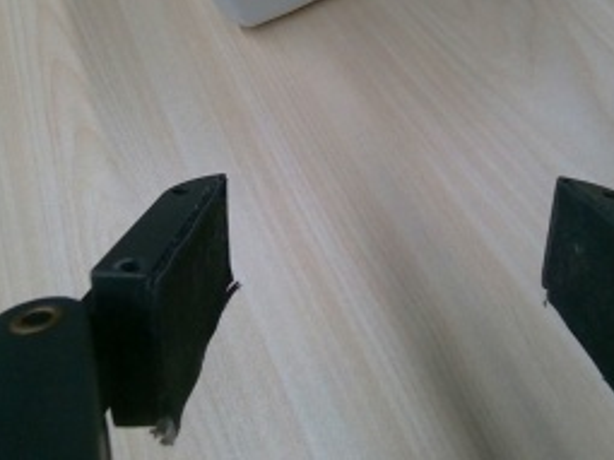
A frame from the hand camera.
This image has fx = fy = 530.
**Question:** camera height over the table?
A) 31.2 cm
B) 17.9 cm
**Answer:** B)

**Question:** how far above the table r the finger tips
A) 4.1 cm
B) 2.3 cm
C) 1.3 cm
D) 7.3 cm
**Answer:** D)

